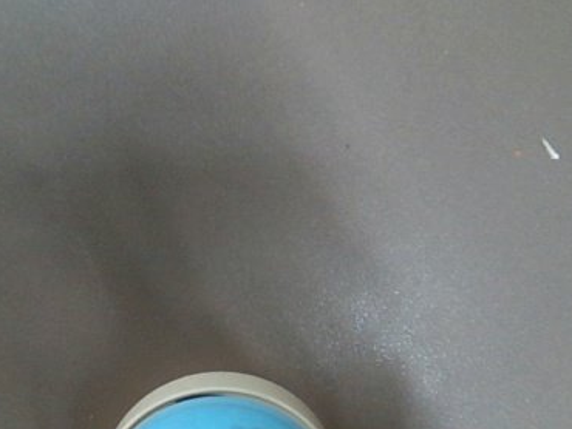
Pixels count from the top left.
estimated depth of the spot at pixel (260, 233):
15 cm
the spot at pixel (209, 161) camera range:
15 cm
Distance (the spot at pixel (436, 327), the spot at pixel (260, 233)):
5 cm
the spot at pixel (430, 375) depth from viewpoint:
15 cm
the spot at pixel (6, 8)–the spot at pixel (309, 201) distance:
9 cm
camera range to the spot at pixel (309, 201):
15 cm
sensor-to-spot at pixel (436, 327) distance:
15 cm
